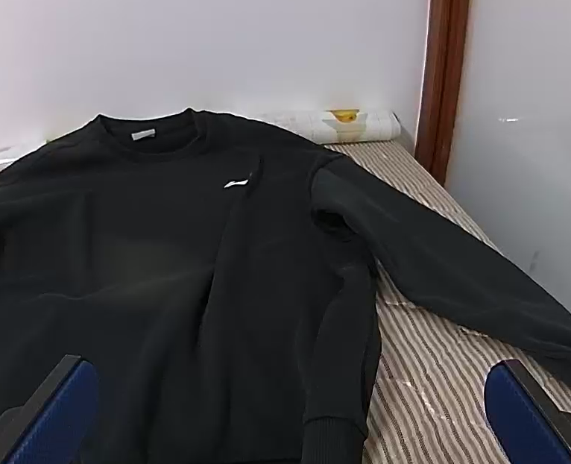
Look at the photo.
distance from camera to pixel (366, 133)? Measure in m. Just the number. 0.756
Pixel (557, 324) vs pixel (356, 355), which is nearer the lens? pixel (356, 355)
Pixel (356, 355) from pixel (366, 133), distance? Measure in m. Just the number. 0.496
